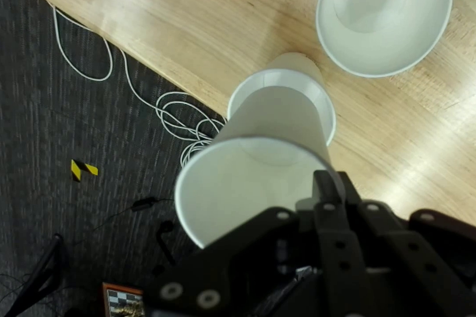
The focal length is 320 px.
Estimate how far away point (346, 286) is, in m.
0.078
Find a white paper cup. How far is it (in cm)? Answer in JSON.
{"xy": [378, 33], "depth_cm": 26.5}
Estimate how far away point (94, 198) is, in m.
1.835
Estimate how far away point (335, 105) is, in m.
0.315
